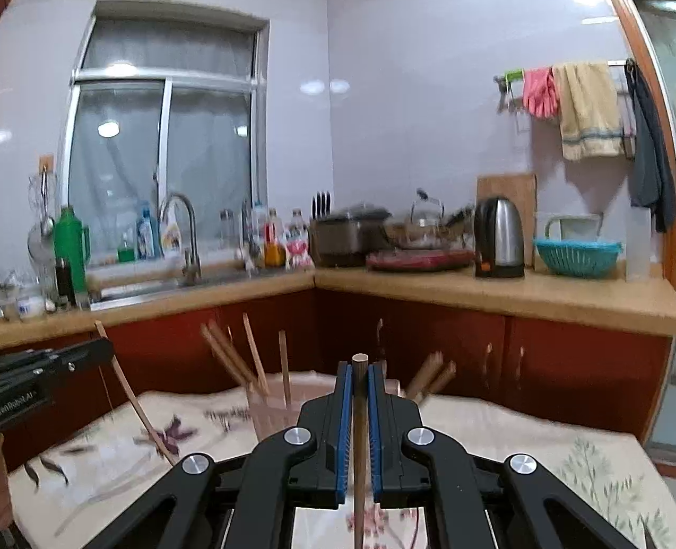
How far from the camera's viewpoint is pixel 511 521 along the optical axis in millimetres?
50

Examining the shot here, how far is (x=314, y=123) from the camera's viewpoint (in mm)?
1824

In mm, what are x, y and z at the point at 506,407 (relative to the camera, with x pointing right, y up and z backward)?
(393, -311, -650)

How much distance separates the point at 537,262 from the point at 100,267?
68.99 inches

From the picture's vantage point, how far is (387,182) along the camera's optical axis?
1.60 m

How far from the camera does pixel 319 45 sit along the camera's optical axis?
1.78 m

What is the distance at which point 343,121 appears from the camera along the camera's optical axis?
179.8 centimetres

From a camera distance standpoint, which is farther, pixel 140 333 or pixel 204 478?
pixel 140 333

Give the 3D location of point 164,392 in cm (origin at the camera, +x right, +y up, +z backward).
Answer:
(-53.1, -34.6, -84.6)

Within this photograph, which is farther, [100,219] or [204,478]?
[100,219]

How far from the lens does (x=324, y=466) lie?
7.1cm

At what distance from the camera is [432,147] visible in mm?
1368

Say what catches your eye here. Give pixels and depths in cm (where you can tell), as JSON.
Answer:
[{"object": "teal basket", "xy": [578, 255], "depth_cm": 71.8}, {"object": "pinkish cup", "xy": [275, 419], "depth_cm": 36.4}, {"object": "sink", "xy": [148, 284]}]

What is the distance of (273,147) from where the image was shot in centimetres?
167.3

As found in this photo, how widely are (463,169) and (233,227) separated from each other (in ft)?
3.72

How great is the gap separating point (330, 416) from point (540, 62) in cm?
141.1

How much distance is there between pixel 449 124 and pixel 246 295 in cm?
109.4

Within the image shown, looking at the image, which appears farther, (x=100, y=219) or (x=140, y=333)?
(x=100, y=219)
